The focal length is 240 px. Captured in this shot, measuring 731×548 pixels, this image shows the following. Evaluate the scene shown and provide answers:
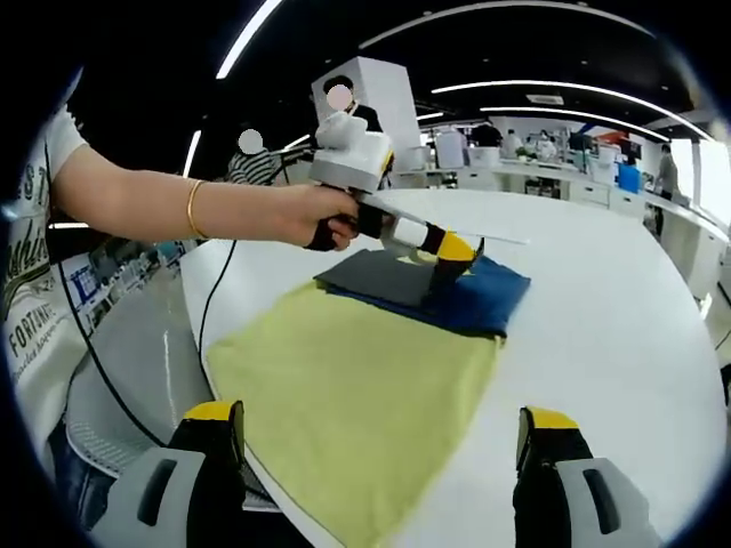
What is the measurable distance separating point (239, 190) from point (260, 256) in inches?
22.04

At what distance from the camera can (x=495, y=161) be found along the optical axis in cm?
198.9

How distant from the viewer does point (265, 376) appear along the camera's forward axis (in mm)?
256

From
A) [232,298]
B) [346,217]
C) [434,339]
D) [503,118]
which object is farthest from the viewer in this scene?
[503,118]

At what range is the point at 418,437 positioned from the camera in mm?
169

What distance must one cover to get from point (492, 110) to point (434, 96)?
1.779 metres

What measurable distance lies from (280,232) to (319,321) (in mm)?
163

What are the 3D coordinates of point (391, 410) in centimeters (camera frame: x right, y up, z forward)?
(1.3, -10.2, 19.7)

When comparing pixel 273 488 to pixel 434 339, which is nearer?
pixel 273 488

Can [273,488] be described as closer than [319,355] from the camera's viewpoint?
Yes

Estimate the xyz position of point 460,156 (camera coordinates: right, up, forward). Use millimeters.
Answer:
(841, 1390, 2042)

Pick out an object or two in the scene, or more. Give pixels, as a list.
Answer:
- black cable (206, 309)
- white table (616, 331)

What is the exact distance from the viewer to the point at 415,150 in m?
2.288

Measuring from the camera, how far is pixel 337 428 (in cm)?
18.9

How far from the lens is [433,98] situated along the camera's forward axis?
13.507 ft

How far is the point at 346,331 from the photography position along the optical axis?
0.306 meters

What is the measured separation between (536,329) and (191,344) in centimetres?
54.3

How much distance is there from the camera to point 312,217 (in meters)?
0.202
